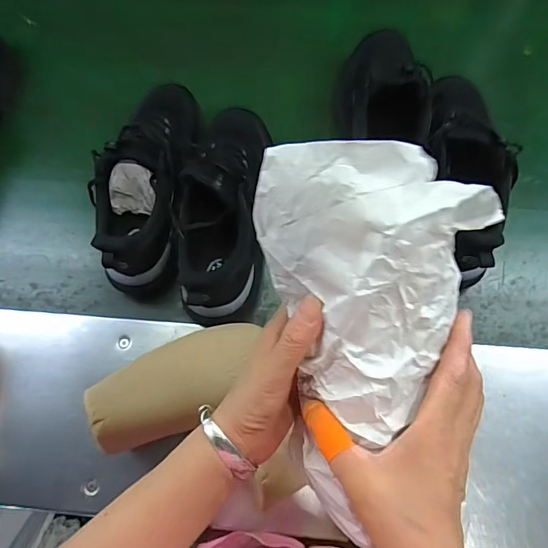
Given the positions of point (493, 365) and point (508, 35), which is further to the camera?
point (508, 35)

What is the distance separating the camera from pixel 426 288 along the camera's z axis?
0.831 ft

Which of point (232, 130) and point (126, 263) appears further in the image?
point (232, 130)

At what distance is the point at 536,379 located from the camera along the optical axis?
1.786ft

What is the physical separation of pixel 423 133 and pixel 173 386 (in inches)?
17.79

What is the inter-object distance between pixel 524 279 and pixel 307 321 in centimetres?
47.4

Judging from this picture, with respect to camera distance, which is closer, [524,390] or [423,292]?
[423,292]

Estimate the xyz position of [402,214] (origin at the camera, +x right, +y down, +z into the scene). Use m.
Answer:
(0.071, -0.033, 0.239)

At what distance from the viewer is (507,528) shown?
0.489 m

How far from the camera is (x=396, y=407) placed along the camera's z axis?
10.59 inches

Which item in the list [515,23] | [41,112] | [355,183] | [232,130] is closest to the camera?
[355,183]

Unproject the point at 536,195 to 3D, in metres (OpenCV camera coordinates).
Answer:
(0.392, -0.117, 0.649)

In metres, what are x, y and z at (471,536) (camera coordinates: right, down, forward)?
(0.226, 0.300, 0.497)

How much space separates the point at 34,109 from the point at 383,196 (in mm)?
702

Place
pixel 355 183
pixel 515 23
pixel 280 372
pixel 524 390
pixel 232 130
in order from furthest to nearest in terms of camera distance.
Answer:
pixel 515 23 → pixel 232 130 → pixel 524 390 → pixel 280 372 → pixel 355 183

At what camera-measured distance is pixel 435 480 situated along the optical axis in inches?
9.71

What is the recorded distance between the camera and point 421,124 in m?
0.578

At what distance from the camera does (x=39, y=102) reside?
0.723 m

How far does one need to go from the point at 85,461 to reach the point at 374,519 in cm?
39.4

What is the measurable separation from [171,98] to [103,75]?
0.218 meters

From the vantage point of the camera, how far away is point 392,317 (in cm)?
25.6

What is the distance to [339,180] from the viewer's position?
0.786ft

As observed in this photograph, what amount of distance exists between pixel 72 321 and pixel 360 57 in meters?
0.563
